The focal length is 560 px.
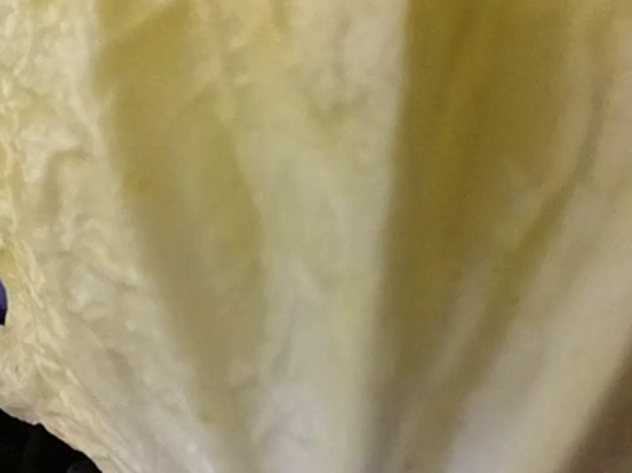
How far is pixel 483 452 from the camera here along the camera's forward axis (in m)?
0.047

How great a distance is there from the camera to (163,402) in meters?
0.051

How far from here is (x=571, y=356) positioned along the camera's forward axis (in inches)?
1.77

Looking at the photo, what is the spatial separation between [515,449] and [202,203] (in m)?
0.036

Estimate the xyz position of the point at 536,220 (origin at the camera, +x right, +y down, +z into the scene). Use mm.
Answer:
(19, -2, 44)

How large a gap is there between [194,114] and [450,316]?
28 mm

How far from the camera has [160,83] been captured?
0.149 ft

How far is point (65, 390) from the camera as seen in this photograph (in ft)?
0.195

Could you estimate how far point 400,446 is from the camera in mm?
48

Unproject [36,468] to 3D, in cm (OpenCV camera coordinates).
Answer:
(-12.9, 10.1, 21.6)

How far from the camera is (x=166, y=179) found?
0.047m

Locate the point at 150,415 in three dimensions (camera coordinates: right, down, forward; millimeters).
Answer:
(-17, 18, 53)

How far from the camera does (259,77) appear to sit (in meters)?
0.045

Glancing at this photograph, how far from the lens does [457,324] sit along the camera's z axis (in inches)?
1.83

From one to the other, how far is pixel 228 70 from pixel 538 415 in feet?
0.134

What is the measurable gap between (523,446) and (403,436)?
0.037 feet
